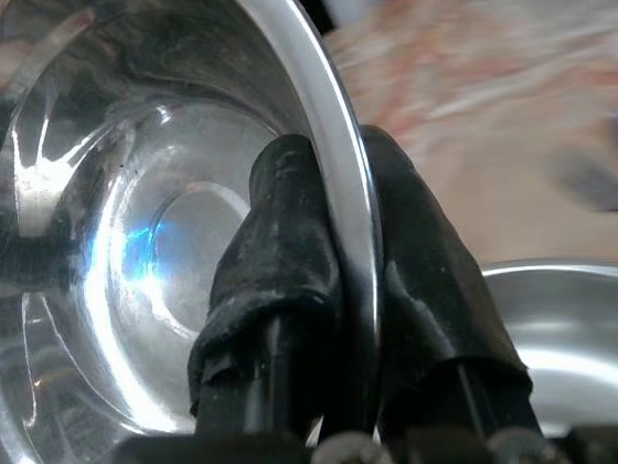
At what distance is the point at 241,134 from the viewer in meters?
0.113

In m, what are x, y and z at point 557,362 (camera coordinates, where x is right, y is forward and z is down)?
(0.094, 0.164, 0.049)

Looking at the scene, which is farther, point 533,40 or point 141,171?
point 533,40

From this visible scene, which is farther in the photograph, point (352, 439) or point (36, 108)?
point (36, 108)

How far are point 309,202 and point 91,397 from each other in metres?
0.109

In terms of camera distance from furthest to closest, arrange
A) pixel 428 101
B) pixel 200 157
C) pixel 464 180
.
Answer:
pixel 428 101
pixel 464 180
pixel 200 157

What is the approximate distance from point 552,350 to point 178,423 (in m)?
0.137

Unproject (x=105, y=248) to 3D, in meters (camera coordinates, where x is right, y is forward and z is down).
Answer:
(-0.063, 0.139, 0.005)

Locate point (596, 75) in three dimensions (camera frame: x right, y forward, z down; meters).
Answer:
(0.219, 0.324, -0.119)

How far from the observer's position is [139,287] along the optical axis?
134 mm

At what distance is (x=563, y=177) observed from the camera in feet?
0.839

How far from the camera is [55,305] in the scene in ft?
0.455

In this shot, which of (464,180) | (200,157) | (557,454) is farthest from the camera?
(464,180)

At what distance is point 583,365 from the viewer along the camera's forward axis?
15.8 centimetres

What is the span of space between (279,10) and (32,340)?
5.01 inches

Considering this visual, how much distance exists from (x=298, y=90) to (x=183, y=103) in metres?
0.070

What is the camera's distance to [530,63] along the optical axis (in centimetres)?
38.5

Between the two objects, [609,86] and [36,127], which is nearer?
[36,127]

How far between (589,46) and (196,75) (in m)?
0.386

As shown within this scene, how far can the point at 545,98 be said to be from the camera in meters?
0.331

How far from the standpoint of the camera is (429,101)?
16.37 inches

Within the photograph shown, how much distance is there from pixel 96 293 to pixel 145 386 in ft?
0.107

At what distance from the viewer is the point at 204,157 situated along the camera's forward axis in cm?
12.1
